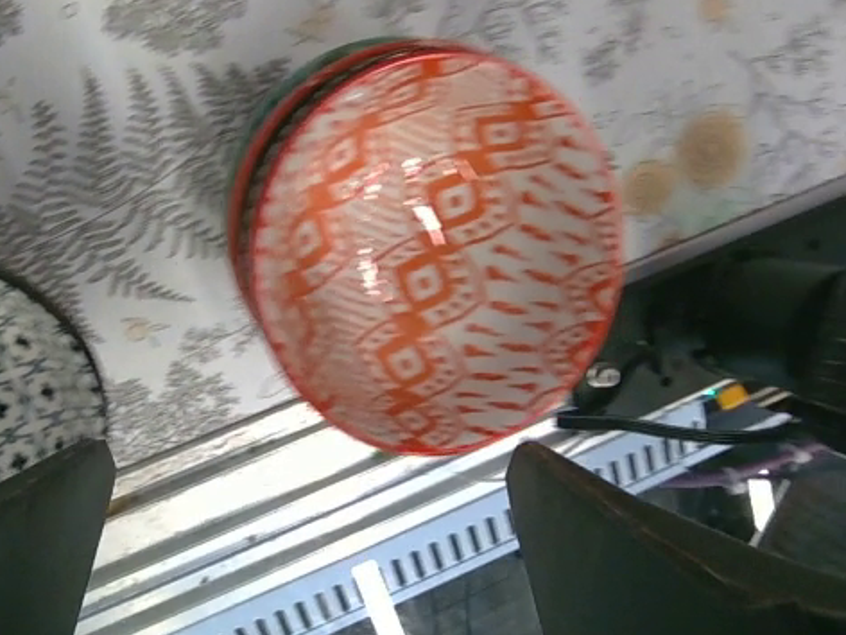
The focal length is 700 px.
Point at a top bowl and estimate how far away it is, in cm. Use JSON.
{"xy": [438, 268], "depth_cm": 25.2}
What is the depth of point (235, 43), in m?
0.287
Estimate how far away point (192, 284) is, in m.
0.308
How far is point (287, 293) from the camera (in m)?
0.222
